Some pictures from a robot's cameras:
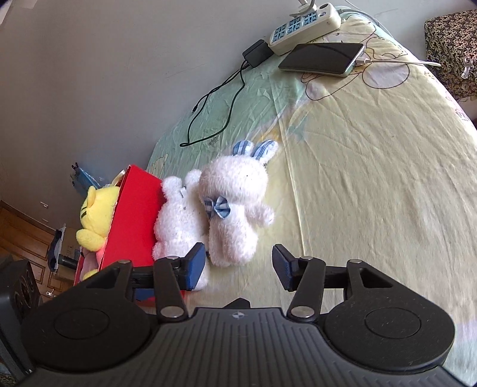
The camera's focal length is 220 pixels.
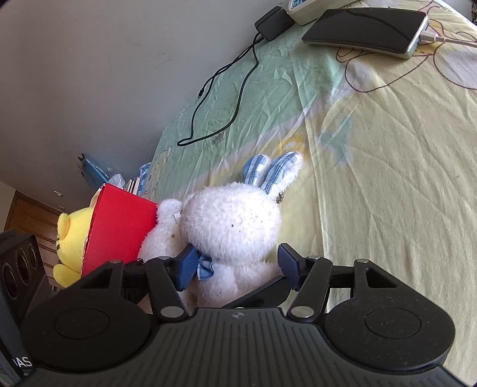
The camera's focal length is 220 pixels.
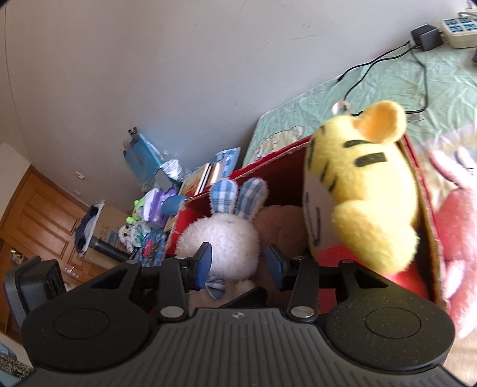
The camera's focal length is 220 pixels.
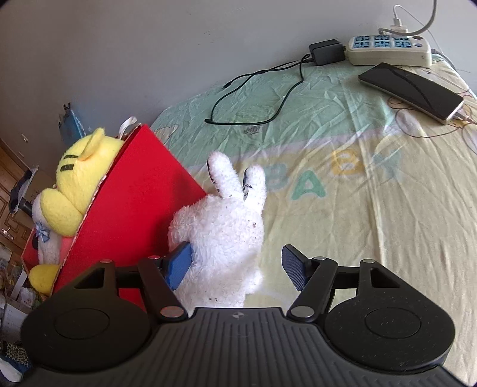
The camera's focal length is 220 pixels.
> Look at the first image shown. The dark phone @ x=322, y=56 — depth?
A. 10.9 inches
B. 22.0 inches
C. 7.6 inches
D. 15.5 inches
A. 10.9 inches
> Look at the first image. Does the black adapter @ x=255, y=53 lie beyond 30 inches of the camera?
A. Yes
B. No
B. No
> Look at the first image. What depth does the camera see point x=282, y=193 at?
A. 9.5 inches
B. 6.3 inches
A. 9.5 inches
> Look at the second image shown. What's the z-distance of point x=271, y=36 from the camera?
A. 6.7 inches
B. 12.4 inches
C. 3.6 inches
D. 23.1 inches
B. 12.4 inches
